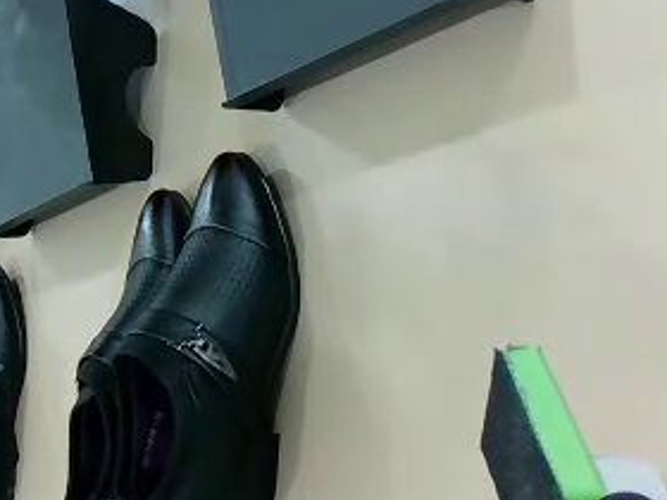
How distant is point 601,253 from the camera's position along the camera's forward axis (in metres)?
0.444

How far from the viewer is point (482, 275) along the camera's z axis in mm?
494

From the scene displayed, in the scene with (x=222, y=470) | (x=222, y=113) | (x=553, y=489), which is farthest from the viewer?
(x=222, y=113)

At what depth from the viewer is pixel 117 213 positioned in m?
0.776

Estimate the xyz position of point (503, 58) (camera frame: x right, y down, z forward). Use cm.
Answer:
(10.6, -11.4, 51.2)

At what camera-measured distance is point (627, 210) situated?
1.438ft

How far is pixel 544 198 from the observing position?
0.476 meters

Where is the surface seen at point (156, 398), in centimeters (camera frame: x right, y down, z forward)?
(-11.4, 9.9, 55.4)

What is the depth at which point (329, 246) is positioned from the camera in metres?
0.583

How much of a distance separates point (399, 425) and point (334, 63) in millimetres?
227

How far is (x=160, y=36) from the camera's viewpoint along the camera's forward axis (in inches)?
31.00

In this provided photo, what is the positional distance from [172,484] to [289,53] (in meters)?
0.282

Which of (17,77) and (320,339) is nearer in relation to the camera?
(320,339)

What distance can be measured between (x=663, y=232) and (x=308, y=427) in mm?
262

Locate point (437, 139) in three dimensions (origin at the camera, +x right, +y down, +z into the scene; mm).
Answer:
(66, -68, 537)

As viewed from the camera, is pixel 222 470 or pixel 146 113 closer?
pixel 222 470

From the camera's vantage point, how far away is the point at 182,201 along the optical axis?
2.225ft

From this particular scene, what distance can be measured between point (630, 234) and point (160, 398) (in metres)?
0.310

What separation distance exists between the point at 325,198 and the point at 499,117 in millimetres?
145

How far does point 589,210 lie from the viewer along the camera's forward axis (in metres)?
0.454

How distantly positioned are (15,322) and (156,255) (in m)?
0.290

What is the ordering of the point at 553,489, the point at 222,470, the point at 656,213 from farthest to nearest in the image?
the point at 222,470 → the point at 656,213 → the point at 553,489

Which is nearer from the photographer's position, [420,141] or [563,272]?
[563,272]
